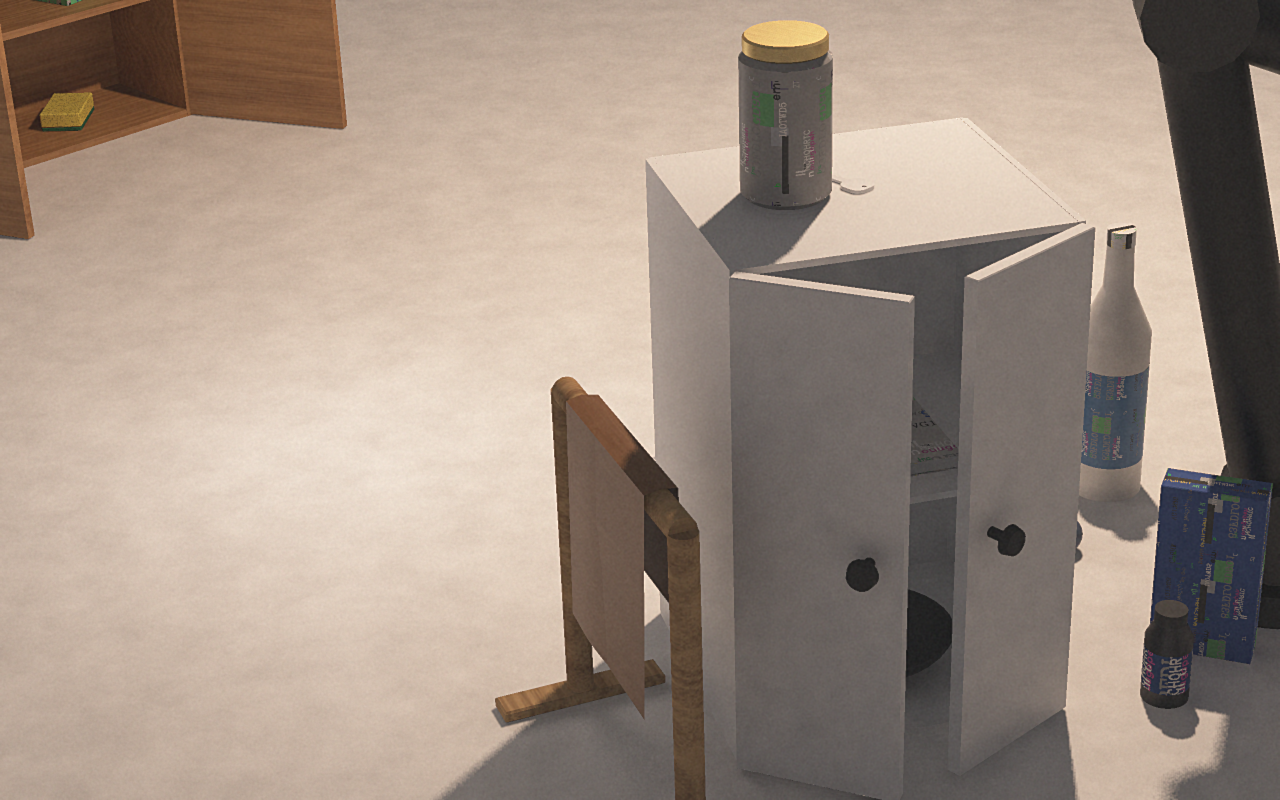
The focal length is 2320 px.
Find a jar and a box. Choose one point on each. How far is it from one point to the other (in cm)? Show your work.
Jar: pixel (785, 114), depth ≈ 193.5 cm
Box: pixel (1213, 558), depth ≈ 216.8 cm
Difference in the image plane ≈ 56.5 cm
Depth difference = 216.8 - 193.5 = 23.3 cm
Distance = sqrt(difference in the image plane^2 + depth difference^2) = sqrt(56.5^2 + 23.3^2) = 61.1 cm
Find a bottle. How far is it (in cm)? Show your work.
Position in the image: (1115, 378)
Edge pixels: (1109, 501), (1127, 223)
Size in the image = sqrt((1127 - 1109)^2 + (501 - 223)^2) = 279 px
True size ≈ 30.7 cm
Distance from the camera = focal length * true size / size in the image = 2320 * 30.7 / 279 = 255.3 cm
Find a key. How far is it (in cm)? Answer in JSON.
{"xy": [854, 184], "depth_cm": 201.9}
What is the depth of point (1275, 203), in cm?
319.9
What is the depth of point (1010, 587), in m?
2.016
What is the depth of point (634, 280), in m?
3.038
